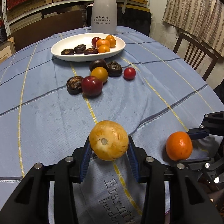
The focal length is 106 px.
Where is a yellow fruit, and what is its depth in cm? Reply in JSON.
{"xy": [108, 140], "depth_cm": 9.8}
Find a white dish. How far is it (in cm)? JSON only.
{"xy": [69, 56], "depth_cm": 22.7}
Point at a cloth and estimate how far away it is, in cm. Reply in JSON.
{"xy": [41, 112], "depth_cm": 18.1}
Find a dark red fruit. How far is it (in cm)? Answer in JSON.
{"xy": [91, 85], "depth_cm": 17.8}
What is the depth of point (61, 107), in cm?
18.9
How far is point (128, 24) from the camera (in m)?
1.21
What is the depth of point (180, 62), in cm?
32.9
